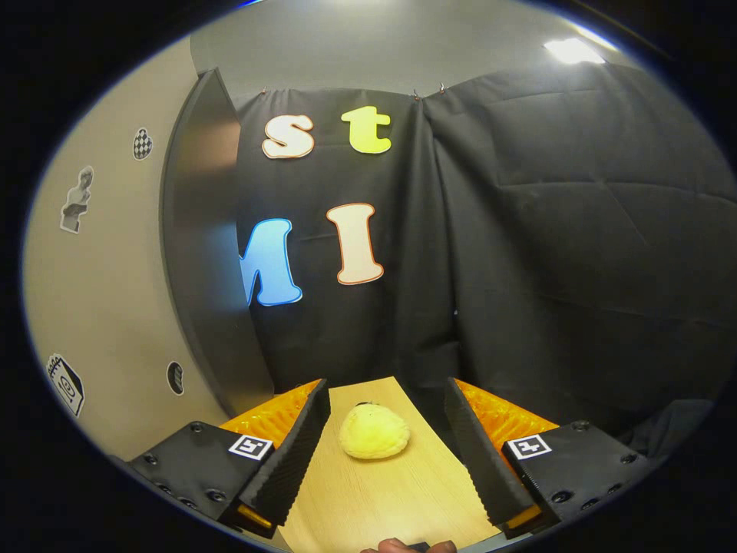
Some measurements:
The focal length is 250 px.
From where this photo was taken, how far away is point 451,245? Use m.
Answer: Around 0.309 m
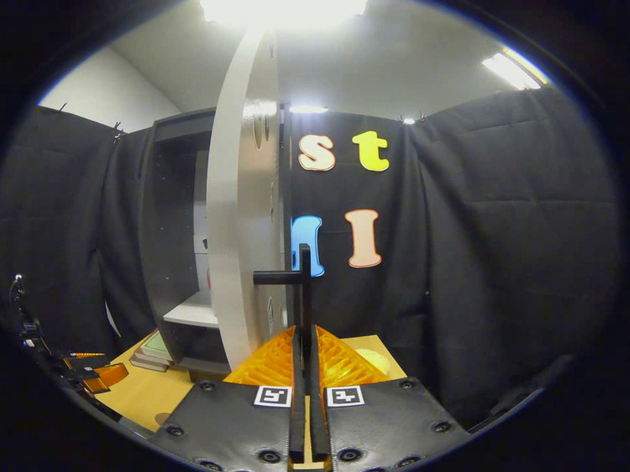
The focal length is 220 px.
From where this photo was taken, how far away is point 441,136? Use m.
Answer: Around 0.307 m
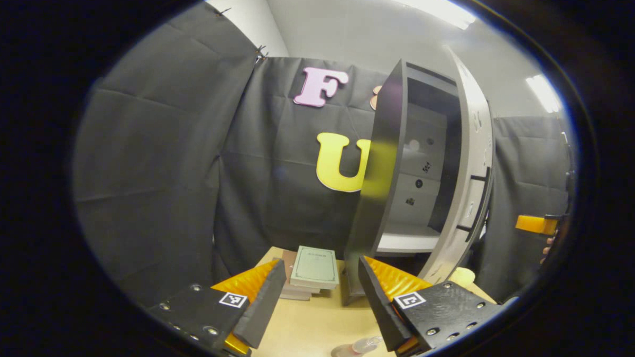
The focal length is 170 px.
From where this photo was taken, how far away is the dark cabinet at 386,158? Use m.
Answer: Around 0.444 m
